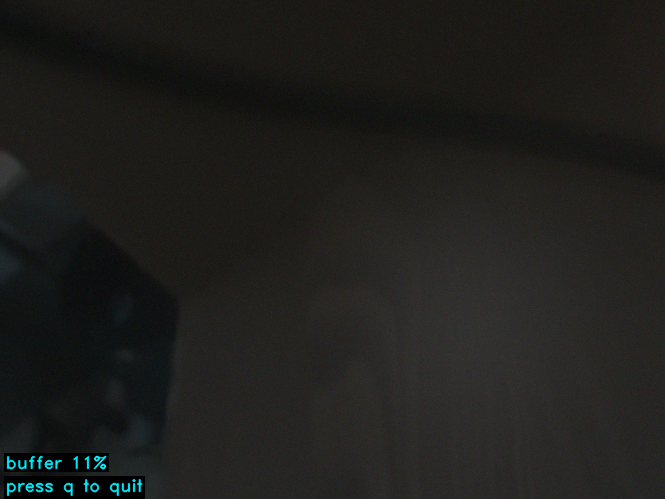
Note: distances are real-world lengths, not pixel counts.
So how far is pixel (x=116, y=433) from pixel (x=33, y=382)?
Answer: That's roughly 277 mm.
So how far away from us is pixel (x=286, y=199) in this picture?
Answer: It's roughly 833 mm from the lens.
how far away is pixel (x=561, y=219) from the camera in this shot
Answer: Estimated at 601 mm.
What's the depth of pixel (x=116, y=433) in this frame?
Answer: 2626 mm or so.
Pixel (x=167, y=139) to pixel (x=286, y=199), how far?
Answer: It's about 100 mm.
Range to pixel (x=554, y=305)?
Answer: About 559 mm.
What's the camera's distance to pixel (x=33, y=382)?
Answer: Close to 2742 mm.
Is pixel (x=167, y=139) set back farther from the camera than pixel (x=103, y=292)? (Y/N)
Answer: N.
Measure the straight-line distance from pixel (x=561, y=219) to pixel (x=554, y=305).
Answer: It's about 65 mm.
